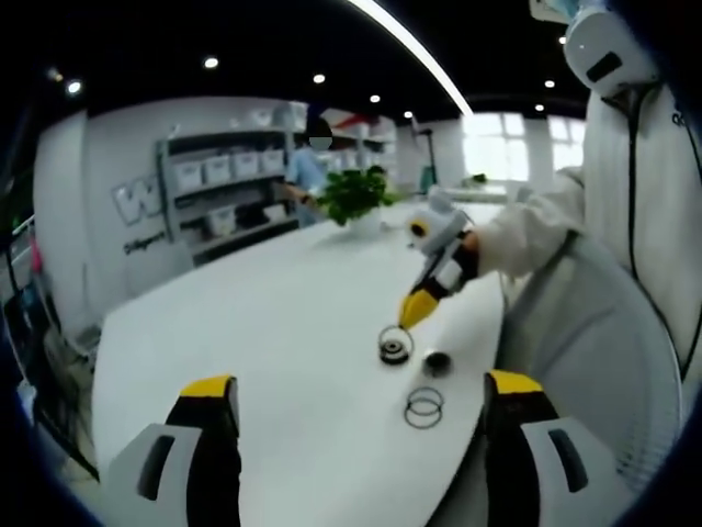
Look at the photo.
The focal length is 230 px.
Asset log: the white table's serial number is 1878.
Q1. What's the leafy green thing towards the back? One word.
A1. Plant

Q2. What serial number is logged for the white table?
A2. The white table's serial number is 1878.

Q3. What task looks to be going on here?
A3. Handling small rings with a hand-held gripper

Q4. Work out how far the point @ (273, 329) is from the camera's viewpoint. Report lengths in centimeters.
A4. 43.7

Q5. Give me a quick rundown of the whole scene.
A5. A wide fisheye view shows a bright room with a dark ceiling, a long white table and shelving along the back wall. Someone in light clothing on the right holds a yellow-tipped gripper over small round parts and rings, and another person in blue stands further back. A leafy green plant sits towards the far end of the table.

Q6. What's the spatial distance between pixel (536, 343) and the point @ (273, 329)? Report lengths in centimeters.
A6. 45.7

